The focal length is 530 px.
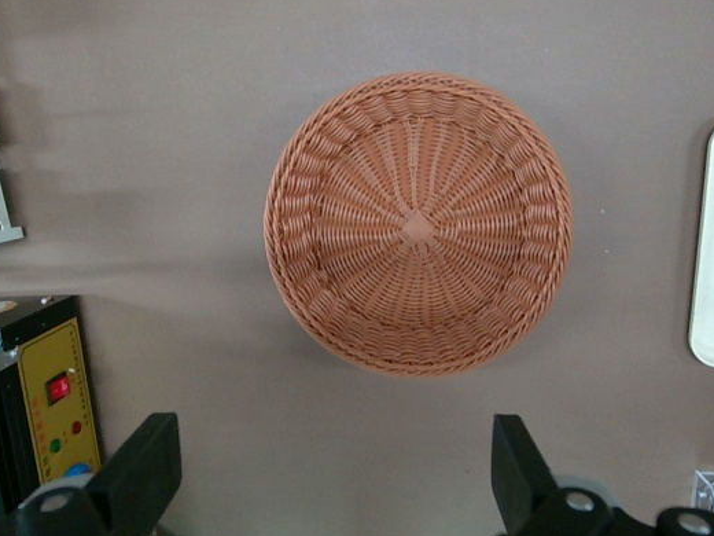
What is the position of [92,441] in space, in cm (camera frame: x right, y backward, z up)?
(-30.0, -62.3, -19.7)

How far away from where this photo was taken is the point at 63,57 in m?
0.556

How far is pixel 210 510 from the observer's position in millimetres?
658

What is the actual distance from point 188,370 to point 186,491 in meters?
0.156

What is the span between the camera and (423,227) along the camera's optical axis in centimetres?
54.7

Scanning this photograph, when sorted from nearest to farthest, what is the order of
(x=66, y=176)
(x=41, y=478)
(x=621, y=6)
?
1. (x=621, y=6)
2. (x=41, y=478)
3. (x=66, y=176)

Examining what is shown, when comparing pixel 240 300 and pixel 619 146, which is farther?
pixel 240 300

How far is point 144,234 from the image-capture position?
590 millimetres

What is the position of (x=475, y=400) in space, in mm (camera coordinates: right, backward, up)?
(134, -596, -148)

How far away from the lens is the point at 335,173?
0.541 metres

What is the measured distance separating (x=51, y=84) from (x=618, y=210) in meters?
0.606

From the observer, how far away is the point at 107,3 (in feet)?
1.771

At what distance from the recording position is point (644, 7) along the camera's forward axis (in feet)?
1.621

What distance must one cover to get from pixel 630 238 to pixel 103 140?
0.566m

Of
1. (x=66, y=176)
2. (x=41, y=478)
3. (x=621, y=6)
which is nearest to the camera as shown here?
(x=621, y=6)

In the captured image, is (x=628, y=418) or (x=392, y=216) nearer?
(x=392, y=216)

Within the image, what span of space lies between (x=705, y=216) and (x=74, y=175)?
66.5 cm

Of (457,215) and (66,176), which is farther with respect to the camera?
(66,176)

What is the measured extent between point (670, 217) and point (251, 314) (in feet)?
1.501

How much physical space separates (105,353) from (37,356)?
9.1cm

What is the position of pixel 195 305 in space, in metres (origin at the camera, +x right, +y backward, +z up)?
(-0.179, -0.602, -0.042)

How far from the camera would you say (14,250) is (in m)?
0.607

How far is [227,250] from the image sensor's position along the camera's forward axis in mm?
585
